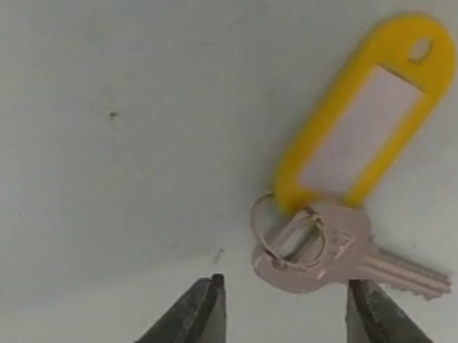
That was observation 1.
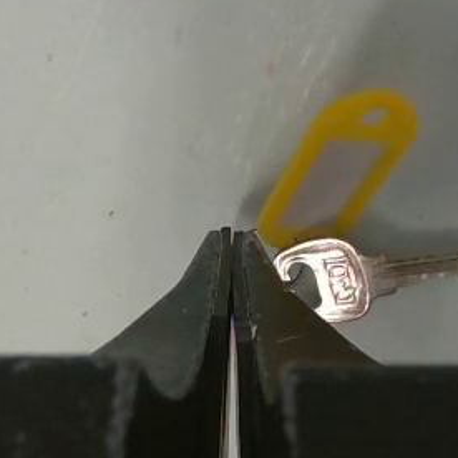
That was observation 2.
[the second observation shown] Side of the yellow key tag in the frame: right.
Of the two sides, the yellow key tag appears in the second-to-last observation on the right.
